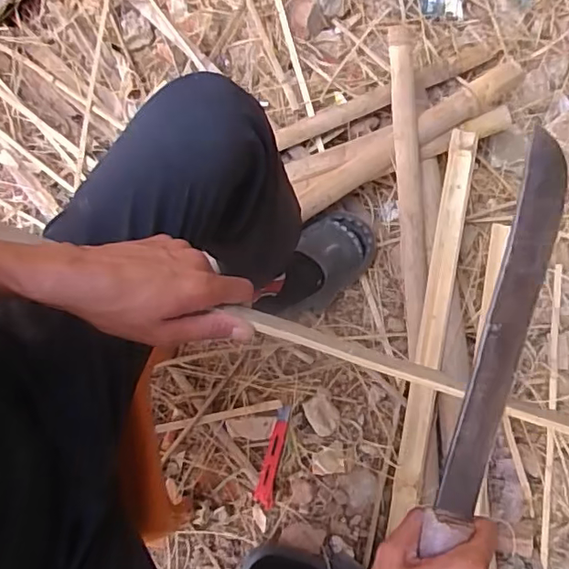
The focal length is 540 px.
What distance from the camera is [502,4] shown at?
1064 mm

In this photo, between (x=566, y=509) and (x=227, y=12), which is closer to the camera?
(x=566, y=509)

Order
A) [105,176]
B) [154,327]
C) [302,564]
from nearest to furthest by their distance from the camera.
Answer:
[154,327] → [105,176] → [302,564]

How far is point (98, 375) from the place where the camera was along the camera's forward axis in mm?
566

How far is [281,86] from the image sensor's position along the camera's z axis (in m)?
1.009

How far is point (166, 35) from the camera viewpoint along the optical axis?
3.353 ft

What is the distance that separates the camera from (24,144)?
38.63 inches

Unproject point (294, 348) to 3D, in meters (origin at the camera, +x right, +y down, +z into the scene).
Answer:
(0.017, 0.115, 0.950)

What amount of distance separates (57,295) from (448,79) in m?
0.892

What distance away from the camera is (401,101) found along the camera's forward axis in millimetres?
921

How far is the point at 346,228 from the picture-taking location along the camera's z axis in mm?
939

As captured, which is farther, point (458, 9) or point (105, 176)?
point (458, 9)

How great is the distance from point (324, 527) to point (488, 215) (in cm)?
61.0

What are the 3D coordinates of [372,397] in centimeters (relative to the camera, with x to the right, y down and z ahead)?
(15.4, 19.7, 93.5)

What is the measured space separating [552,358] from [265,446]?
51.9 cm

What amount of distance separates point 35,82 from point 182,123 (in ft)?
2.267

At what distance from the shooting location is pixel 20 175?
38.07 inches

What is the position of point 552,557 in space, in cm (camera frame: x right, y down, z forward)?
(42.6, 43.5, 85.5)

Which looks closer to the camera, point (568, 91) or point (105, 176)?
point (105, 176)

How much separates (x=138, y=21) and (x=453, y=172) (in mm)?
653

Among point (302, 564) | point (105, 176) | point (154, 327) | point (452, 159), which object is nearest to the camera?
point (154, 327)

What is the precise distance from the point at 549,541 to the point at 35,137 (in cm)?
112.2

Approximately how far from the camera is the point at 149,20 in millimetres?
1018
